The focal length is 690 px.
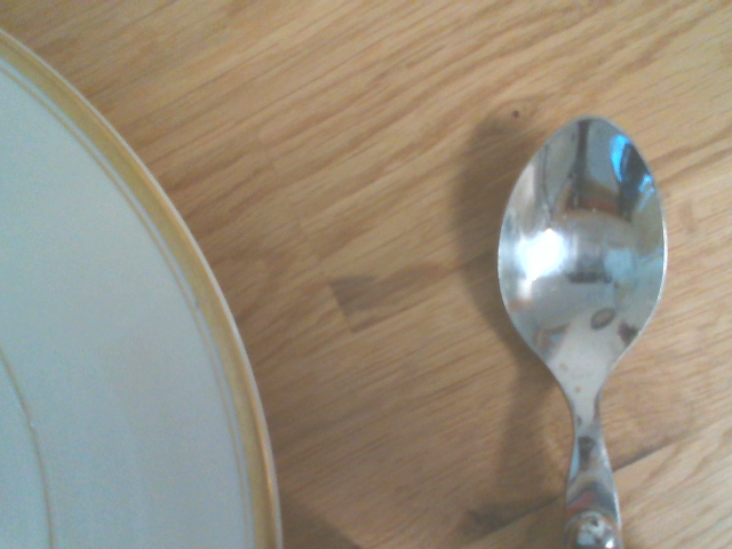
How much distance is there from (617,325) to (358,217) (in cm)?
5.8

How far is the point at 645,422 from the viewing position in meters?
0.15

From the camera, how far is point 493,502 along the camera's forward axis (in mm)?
146

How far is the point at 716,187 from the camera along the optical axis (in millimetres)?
154

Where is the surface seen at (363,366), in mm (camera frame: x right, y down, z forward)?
(-1, 21, 148)

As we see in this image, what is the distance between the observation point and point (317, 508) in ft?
0.48

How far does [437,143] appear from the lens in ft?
0.51

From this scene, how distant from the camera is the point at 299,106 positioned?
155 mm

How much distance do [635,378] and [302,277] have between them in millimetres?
74

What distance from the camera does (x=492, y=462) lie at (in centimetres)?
14.7

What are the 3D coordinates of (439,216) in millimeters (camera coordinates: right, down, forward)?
(16, -11, 153)

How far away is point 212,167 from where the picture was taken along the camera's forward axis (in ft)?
0.50

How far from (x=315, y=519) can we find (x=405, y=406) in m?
0.03

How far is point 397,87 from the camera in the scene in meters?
0.16

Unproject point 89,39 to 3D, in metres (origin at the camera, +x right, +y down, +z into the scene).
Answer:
(-0.062, -0.051, 0.156)

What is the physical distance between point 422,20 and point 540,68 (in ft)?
0.09

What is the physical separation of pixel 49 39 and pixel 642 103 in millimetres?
133

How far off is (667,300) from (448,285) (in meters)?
0.05
